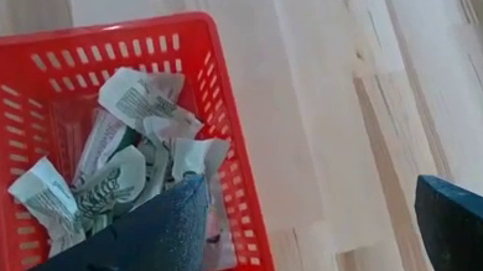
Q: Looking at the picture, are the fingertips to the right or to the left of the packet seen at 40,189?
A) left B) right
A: B
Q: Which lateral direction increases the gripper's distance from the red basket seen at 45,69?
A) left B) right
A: B
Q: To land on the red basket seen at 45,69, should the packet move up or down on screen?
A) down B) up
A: B
